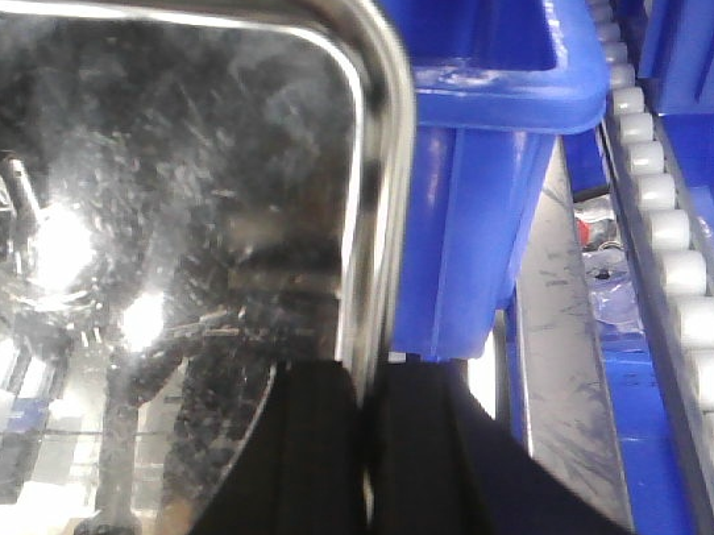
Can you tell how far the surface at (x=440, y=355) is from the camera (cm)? 39
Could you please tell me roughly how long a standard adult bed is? About two metres.
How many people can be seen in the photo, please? None are visible.
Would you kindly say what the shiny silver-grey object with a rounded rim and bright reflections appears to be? It appears to be a metal container or tray with a smooth, reflective inside.
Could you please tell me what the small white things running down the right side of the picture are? They are a row of small white rollers set in a metal rail.
